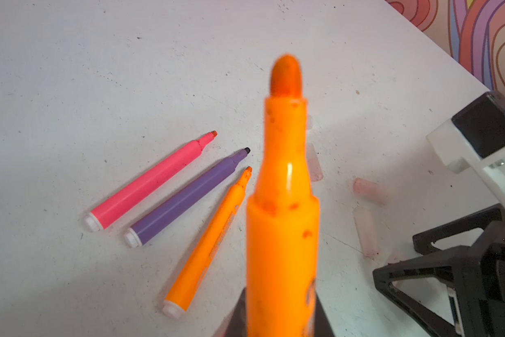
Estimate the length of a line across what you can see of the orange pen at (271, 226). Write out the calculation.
Real size ~ 1.4 cm
Edges: (247, 226), (318, 227)
Size in the image = sqrt((318 - 247)**2 + (227 - 226)**2) = 71 px
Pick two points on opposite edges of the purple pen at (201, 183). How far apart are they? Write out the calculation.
Real size ~ 11.9 cm
Edges: (127, 243), (246, 147)
Size in the image = sqrt((246 - 127)**2 + (243 - 147)**2) = 153 px
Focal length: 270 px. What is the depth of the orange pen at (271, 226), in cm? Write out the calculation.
Depth = focal length * real size / size in the image = 270 * 1.4 / 71 = 5.3 cm
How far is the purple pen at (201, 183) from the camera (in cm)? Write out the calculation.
Depth = focal length * real size / size in the image = 270 * 11.9 / 153 = 21.0 cm
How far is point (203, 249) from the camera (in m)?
0.20
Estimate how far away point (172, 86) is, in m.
0.29
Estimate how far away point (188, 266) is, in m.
0.19
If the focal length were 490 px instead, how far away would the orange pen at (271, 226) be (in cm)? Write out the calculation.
Depth = focal length * real size / size in the image = 490 * 1.4 / 71 = 9.7 cm
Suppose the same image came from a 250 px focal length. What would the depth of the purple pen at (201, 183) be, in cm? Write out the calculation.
Depth = focal length * real size / size in the image = 250 * 11.9 / 153 = 19.4 cm
